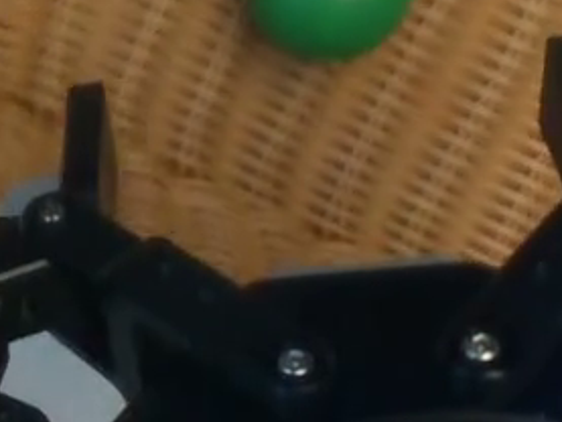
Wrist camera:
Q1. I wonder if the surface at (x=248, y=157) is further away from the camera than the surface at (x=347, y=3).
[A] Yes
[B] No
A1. A

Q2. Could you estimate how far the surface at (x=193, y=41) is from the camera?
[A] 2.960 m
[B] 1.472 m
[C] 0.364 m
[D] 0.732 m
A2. C

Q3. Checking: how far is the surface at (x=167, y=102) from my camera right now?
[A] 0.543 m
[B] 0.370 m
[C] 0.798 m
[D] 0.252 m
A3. B

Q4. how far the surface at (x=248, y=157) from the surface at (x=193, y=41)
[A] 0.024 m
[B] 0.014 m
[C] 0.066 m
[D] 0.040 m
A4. D

